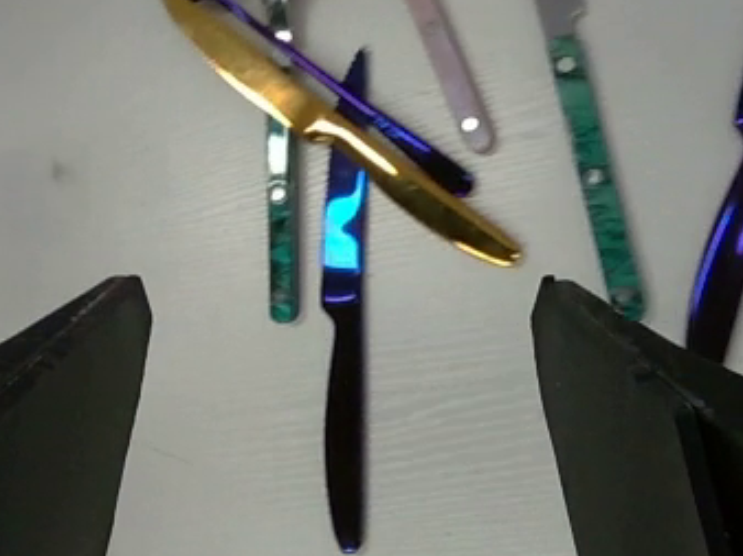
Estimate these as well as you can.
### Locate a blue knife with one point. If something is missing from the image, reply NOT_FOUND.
column 344, row 357

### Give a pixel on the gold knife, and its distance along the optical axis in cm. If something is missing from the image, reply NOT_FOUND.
column 322, row 126, 38 centimeters

